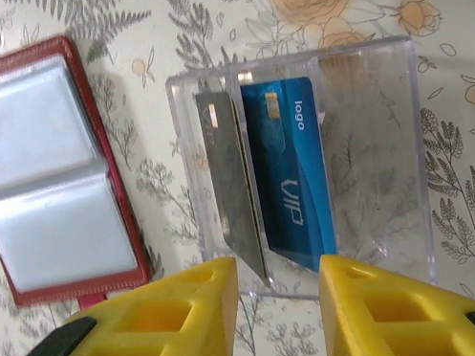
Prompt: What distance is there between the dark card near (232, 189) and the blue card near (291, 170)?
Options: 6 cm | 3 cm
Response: 3 cm

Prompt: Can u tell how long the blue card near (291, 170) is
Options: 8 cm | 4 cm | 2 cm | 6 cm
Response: 8 cm

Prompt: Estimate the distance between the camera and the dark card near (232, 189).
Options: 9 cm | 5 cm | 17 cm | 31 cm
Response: 17 cm

